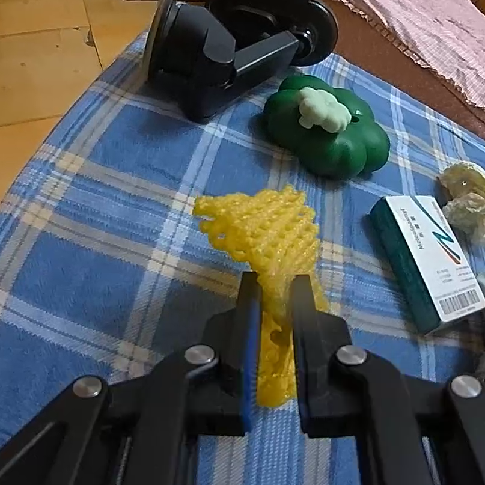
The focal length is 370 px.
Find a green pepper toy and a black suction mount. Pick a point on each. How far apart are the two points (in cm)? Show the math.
Green pepper toy: at (327, 135), depth ≈ 23.0 cm
Black suction mount: at (225, 45), depth ≈ 21.5 cm
Offset in the image plane ≈ 8.4 cm
Depth offset = 23.0 − 21.5 = 1.5 cm
Straight-line distance = √(offset in the image plane² + depth offset²) = √(8.4² + 1.5²) = 8.5 cm
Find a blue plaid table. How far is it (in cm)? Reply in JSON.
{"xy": [93, 249], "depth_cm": 15.3}
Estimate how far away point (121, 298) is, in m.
0.145
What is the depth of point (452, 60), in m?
0.891
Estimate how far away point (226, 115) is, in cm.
24.8
